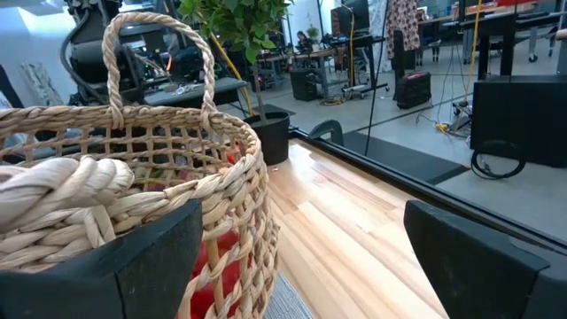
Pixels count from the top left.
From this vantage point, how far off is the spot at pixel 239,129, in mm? Roughly 266 mm
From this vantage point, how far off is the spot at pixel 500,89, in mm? Roughly 2272 mm
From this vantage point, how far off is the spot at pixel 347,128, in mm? Roughly 3781 mm
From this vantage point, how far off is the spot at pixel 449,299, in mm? Roughly 84 mm
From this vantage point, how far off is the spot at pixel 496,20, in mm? Roughly 2738 mm
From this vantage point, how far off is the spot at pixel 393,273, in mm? Roughly 297 mm
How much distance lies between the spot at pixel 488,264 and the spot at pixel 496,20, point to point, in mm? Roughly 3616 mm
